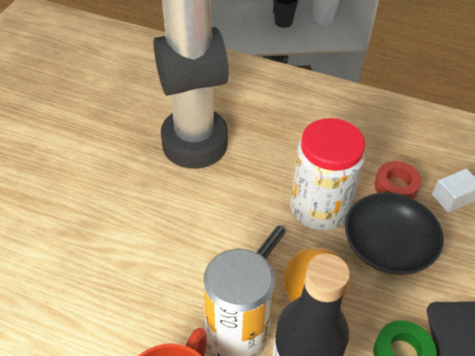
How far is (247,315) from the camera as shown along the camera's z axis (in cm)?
53.5

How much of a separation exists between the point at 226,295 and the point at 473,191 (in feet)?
1.224

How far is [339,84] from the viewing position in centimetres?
89.9

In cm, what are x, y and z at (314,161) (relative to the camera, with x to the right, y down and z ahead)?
(8.2, -1.8, 64.2)

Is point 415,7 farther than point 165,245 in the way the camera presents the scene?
Yes

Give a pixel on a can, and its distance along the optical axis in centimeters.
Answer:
(238, 302), 52.9 centimeters

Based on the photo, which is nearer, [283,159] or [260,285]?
[260,285]

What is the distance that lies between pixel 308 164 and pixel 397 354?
8.71 inches

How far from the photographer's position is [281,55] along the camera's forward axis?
5.361 feet

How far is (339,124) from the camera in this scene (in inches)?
26.28

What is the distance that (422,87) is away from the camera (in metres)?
2.314

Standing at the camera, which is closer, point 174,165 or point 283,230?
point 283,230

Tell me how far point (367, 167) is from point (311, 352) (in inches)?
14.79

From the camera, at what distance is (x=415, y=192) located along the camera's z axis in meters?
0.750

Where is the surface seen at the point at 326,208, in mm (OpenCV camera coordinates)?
(102, 35, 687)

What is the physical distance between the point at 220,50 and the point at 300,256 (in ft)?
0.809

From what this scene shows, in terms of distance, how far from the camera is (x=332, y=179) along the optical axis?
2.124 feet

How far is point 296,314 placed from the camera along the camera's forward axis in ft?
1.533
